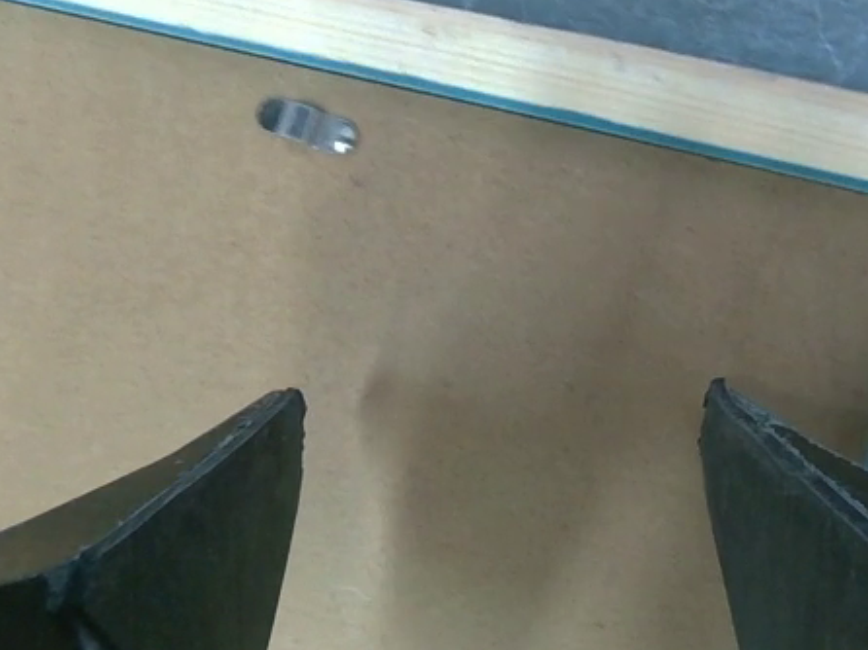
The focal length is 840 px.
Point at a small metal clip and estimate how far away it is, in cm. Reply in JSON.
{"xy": [292, 119], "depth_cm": 18.2}
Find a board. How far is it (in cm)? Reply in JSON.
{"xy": [24, 259], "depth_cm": 20.1}
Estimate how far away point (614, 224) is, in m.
0.17
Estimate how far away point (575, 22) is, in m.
0.17
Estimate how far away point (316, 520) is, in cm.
18.0
